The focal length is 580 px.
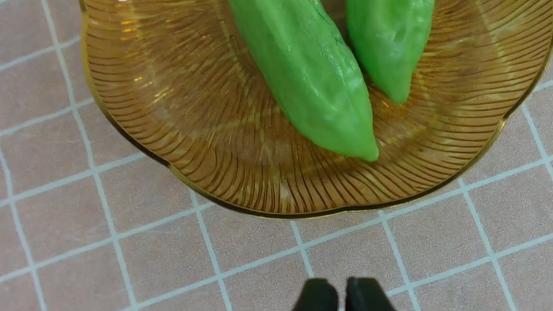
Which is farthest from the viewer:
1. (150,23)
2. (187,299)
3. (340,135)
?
(150,23)

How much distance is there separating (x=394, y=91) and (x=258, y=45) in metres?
0.074

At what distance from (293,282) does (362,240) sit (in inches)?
1.72

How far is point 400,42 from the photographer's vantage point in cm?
29.2

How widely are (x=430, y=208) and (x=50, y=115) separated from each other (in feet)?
0.726

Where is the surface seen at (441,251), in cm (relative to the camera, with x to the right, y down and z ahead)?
(8.9, 5.2, 31.0)

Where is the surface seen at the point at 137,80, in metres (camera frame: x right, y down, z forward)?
(-0.076, -0.041, 0.332)

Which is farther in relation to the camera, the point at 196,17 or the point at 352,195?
the point at 196,17

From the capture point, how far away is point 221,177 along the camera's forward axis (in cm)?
30.5

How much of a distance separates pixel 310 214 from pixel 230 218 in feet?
0.187

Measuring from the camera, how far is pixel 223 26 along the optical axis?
1.140 ft

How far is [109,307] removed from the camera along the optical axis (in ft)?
1.060

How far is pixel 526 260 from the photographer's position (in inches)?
11.99

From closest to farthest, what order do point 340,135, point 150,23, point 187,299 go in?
point 340,135 < point 187,299 < point 150,23

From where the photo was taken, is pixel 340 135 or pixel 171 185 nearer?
pixel 340 135

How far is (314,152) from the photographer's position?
1.060ft

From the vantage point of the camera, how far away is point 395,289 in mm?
308

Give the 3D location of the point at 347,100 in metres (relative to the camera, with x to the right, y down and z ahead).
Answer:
(0.035, -0.027, 0.289)

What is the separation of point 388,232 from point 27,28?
0.241 meters

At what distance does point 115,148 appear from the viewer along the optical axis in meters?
0.340

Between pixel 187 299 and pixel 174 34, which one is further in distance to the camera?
pixel 174 34

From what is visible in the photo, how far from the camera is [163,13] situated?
350 millimetres

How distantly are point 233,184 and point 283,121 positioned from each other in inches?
1.97
